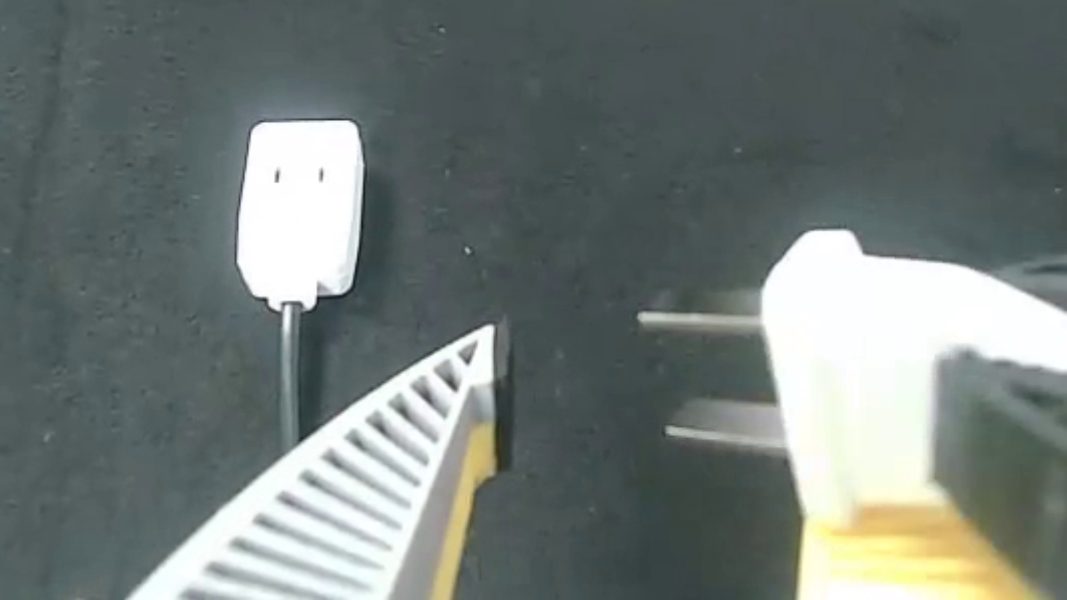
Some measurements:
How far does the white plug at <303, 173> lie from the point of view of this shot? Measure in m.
The white plug at <303, 173> sits about 0.260 metres away.
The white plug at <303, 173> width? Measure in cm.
Just about 3.2 centimetres.
